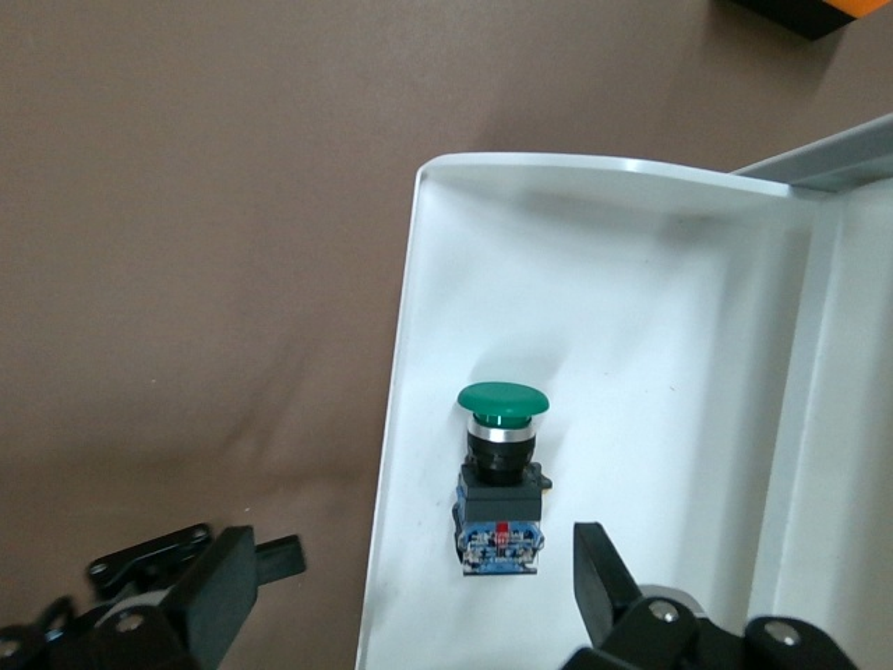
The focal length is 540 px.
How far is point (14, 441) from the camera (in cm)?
31.4
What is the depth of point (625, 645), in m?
0.092
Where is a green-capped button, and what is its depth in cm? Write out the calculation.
Pixel: (497, 404)
Edges: (461, 405), (549, 405)
Size in pixels = 549 − 461 = 88 px
Actual size ≈ 3.6 cm
Distance = focal length × actual size ÷ size in pixels = 540 × 3.6 ÷ 88 = 22.1 cm
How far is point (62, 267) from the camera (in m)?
0.304
